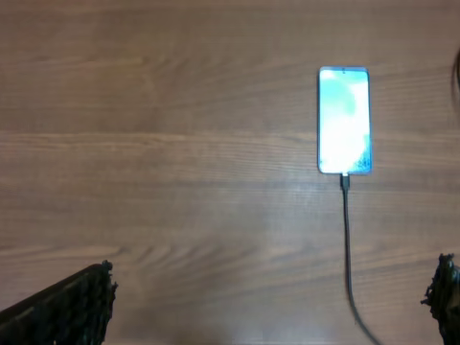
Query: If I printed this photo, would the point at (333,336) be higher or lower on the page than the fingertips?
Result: Lower
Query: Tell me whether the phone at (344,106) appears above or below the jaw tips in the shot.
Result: Above
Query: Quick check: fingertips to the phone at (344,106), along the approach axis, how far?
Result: 38.0 cm
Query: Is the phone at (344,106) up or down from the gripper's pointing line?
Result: Down
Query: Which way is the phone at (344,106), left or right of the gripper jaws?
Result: Right
